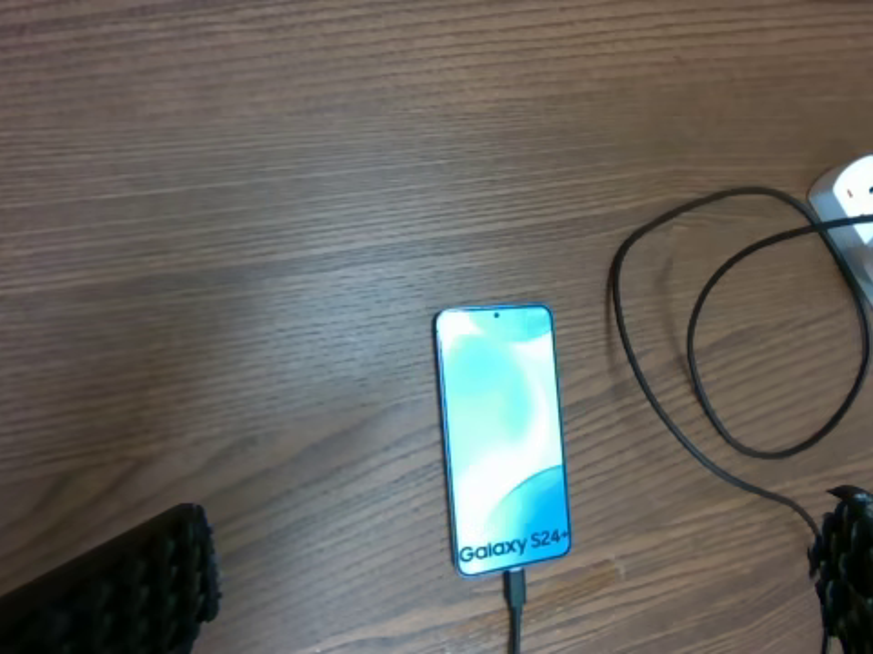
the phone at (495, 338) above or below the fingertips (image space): above
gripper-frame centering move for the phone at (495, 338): 0.1 inches left, 3.6 inches down
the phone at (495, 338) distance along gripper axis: 9.8 inches
